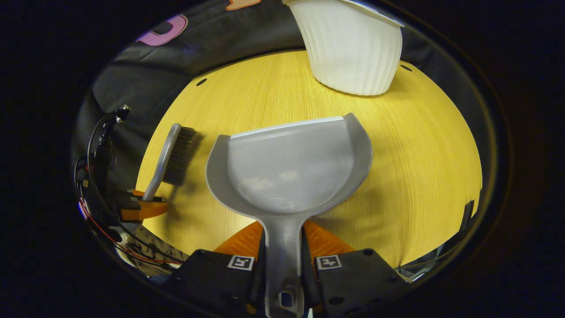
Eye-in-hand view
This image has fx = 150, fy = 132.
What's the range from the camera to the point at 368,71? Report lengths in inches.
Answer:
Roughly 5.8 in
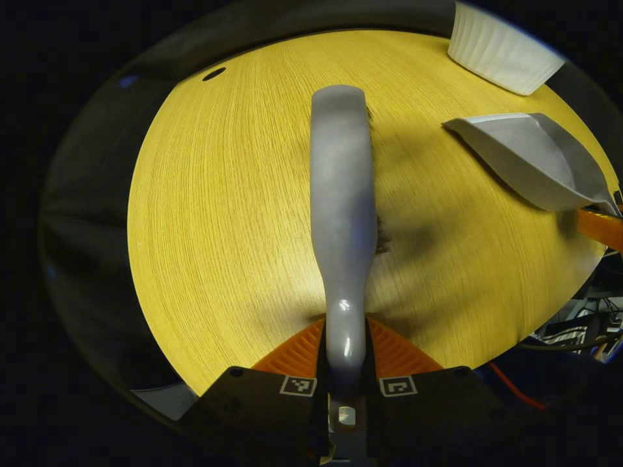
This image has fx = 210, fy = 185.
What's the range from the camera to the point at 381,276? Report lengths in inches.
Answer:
Roughly 5.0 in
